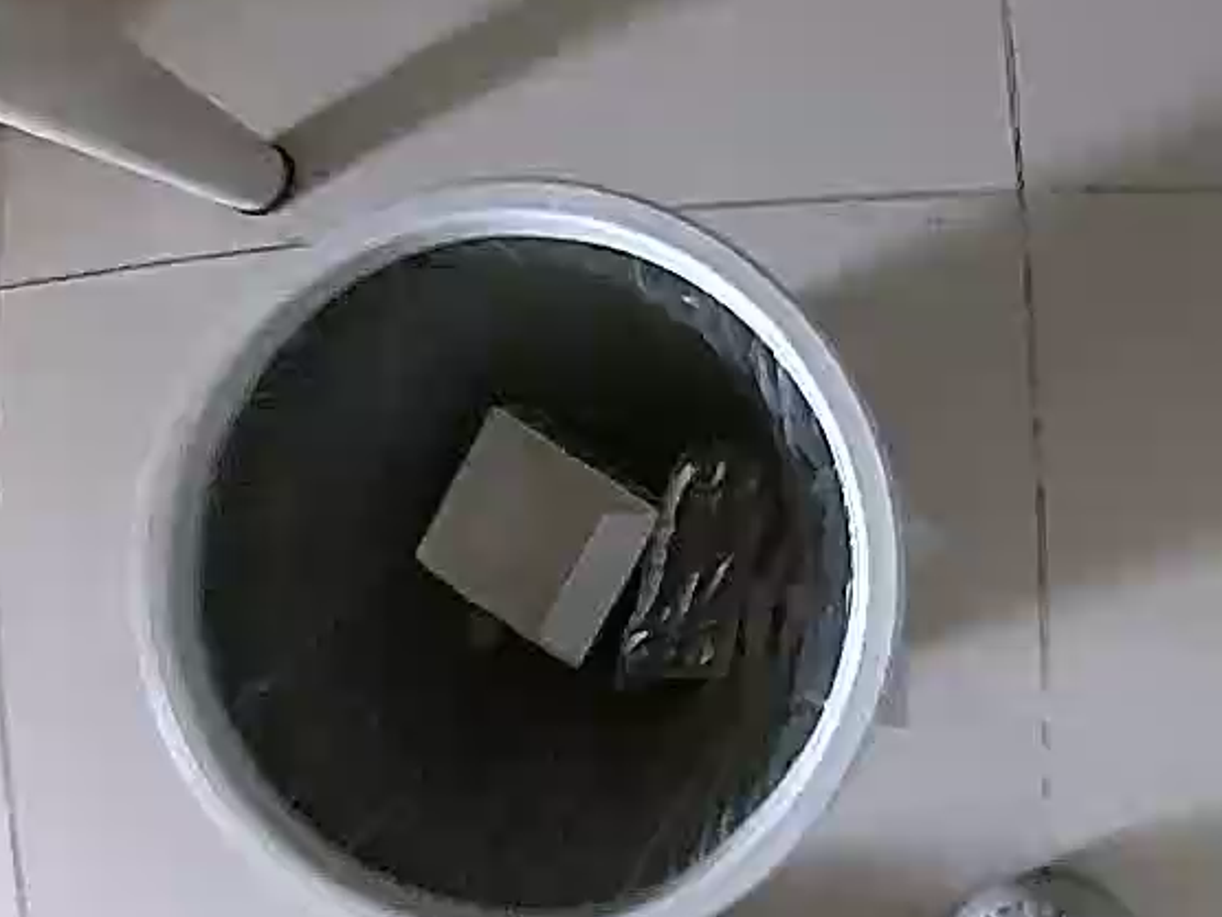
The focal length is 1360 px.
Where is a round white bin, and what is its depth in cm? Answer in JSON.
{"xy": [179, 616], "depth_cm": 43.1}
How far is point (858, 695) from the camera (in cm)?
40.3
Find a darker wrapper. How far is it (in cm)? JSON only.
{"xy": [706, 570], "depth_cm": 56.6}
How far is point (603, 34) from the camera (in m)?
0.68
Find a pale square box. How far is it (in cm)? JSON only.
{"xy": [535, 537], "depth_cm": 55.5}
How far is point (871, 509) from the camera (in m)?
0.40
